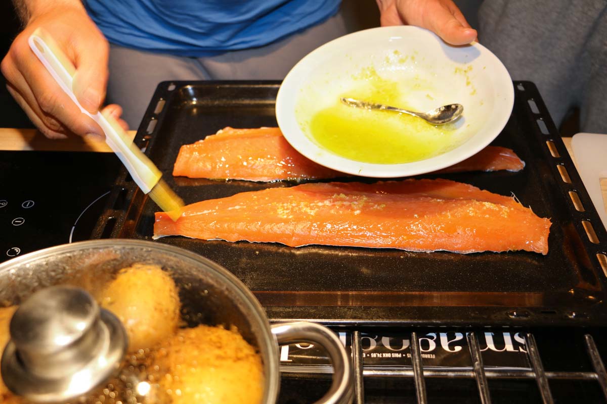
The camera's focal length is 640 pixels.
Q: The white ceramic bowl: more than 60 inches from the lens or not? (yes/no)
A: no
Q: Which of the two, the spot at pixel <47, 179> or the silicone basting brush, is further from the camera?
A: the spot at pixel <47, 179>
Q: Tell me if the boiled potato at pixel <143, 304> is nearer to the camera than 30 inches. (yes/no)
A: yes
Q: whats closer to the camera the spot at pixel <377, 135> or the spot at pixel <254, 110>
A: the spot at pixel <377, 135>
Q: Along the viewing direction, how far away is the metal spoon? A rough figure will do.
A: 25 inches
